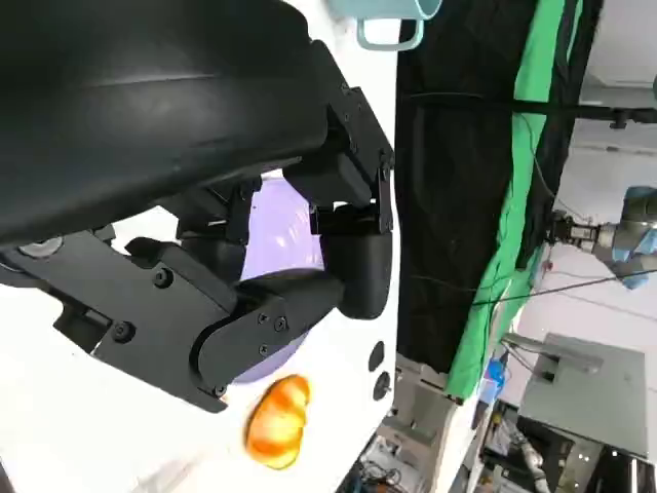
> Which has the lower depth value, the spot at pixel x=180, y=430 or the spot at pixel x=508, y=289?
The spot at pixel x=180, y=430.
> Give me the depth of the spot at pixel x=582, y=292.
Around 1.894 meters.
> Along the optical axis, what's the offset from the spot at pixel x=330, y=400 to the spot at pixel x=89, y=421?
Around -0.305 meters.
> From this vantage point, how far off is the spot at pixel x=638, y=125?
Around 1.626 meters.
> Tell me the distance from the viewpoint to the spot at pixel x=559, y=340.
Around 1.514 meters.
